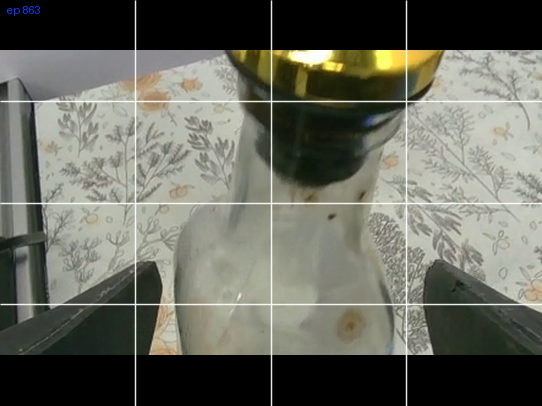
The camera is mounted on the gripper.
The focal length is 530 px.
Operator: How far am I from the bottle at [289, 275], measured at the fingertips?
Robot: 1.5 inches
